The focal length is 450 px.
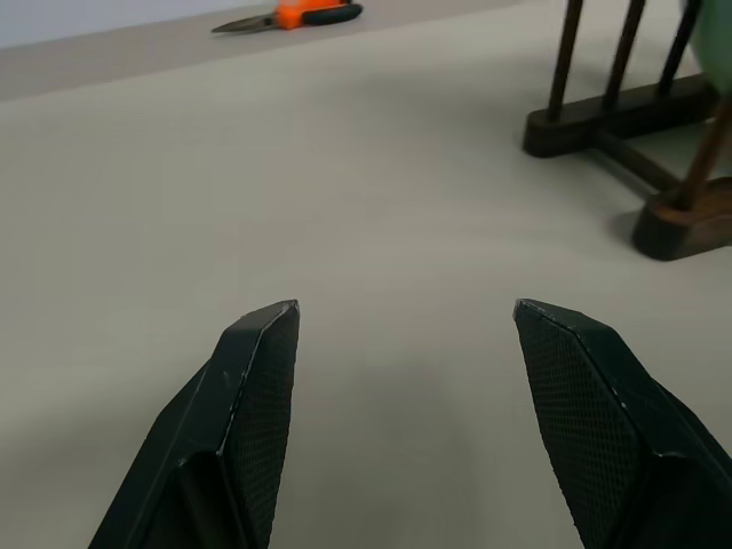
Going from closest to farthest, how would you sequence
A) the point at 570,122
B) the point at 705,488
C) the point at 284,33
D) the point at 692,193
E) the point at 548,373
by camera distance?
the point at 705,488 < the point at 548,373 < the point at 692,193 < the point at 570,122 < the point at 284,33

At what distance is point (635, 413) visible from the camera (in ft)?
0.203

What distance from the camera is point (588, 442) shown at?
0.071 metres

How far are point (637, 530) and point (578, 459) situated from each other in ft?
0.044

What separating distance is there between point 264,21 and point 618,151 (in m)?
0.449

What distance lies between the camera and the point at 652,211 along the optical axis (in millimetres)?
192

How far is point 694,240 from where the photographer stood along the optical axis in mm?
193

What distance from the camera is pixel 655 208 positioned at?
0.193m

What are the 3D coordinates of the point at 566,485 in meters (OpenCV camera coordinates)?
(0.035, 0.037, 0.079)

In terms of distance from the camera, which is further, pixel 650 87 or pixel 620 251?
pixel 650 87

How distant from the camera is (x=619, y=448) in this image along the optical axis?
0.063 metres

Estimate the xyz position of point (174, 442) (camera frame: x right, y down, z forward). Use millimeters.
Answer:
(-26, 22, 60)

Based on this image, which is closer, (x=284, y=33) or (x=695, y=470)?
(x=695, y=470)

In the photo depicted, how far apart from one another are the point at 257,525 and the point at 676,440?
61 mm

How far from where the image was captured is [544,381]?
89mm

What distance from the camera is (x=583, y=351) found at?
73 mm

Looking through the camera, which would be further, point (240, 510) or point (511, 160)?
point (511, 160)

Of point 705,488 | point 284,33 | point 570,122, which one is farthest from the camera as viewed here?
point 284,33

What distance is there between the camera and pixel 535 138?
0.857 feet

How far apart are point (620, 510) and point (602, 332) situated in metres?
0.027

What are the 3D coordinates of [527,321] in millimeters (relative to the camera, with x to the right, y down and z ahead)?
(35, 10, 99)
